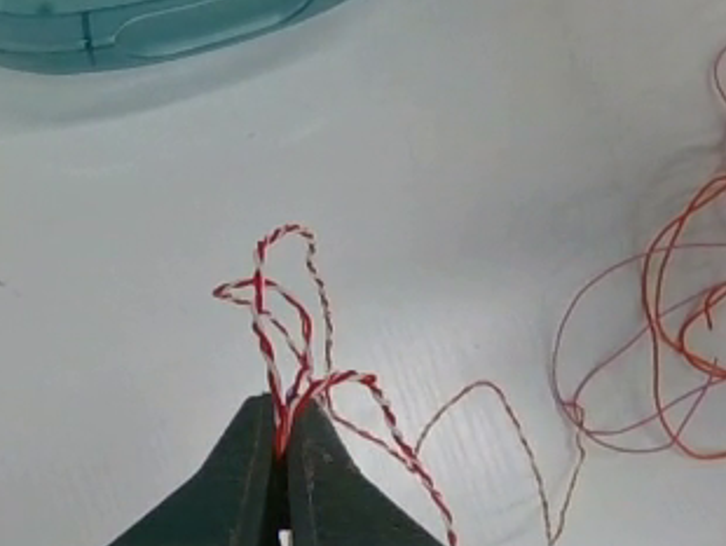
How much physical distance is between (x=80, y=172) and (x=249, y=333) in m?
0.108

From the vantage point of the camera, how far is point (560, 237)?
0.450 metres

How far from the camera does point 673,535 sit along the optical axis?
43.0cm

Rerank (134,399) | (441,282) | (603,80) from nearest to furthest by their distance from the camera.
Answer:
(134,399), (441,282), (603,80)

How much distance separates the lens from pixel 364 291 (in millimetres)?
428

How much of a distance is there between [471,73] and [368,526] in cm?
39.4

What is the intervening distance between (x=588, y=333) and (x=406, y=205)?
4.16 inches

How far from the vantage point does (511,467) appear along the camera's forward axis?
42.3 cm

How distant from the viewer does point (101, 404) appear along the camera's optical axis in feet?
1.300

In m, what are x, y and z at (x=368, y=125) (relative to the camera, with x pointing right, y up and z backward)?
(0.002, 0.070, -0.446)

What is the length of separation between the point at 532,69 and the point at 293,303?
169 mm

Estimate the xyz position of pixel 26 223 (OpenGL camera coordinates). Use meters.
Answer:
(-0.153, 0.022, -0.407)

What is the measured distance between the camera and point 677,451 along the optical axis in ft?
1.440

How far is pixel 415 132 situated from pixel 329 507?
36.7 centimetres

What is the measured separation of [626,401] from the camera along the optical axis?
43.9 cm

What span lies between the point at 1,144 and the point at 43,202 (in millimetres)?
34

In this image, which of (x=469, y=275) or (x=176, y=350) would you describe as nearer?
(x=176, y=350)

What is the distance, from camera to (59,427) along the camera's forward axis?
0.391 metres

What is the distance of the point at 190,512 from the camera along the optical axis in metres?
0.093

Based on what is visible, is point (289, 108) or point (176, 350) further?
point (289, 108)

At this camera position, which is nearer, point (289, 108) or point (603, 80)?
point (289, 108)

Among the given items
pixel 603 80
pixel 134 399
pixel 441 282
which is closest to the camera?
pixel 134 399

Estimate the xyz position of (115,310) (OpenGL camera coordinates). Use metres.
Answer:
(-0.111, -0.017, -0.406)
